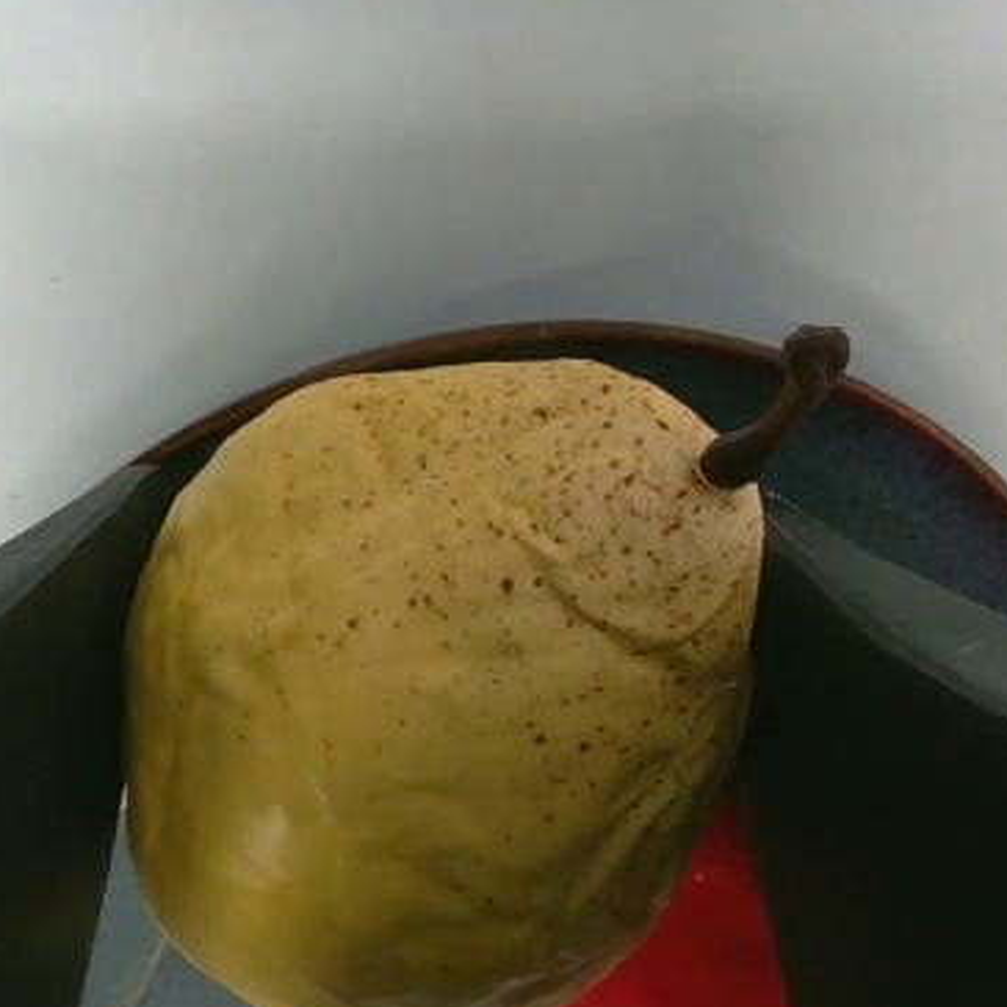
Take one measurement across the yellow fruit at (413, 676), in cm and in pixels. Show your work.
Actual size ≈ 6.4 cm
Opposite edges: (128, 676), (751, 676)
Size in the image = 751 − 128 = 623 px
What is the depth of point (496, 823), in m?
0.09
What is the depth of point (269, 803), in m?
0.10
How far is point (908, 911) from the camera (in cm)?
8.3
